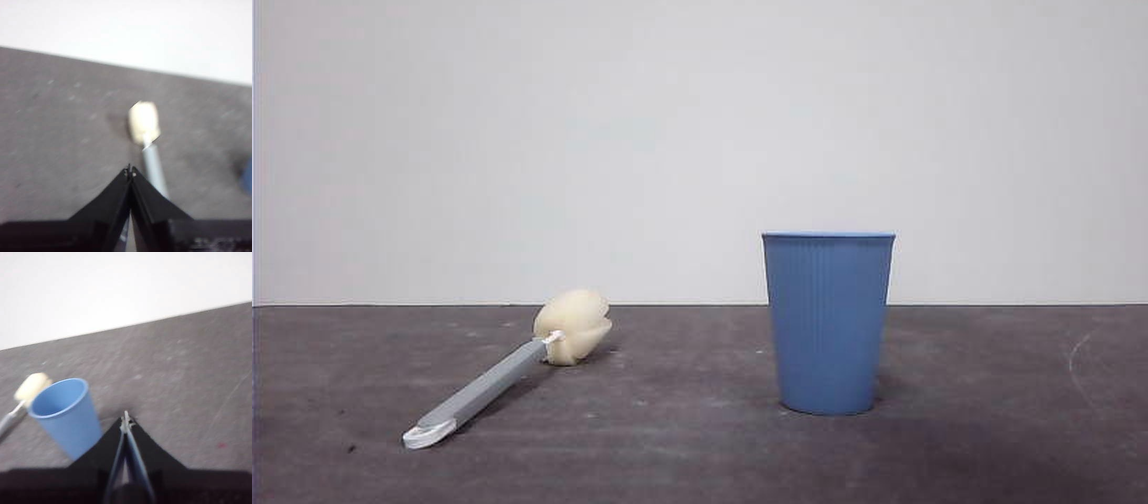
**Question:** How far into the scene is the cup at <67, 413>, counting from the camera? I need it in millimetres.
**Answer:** ~286 millimeters

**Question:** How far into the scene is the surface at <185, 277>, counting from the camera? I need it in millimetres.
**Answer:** ~667 millimeters

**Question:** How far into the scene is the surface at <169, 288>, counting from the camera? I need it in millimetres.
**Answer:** ~694 millimeters

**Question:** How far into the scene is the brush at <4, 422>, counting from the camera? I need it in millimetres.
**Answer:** ~469 millimeters

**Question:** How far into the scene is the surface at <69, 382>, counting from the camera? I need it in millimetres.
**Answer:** ~351 millimeters

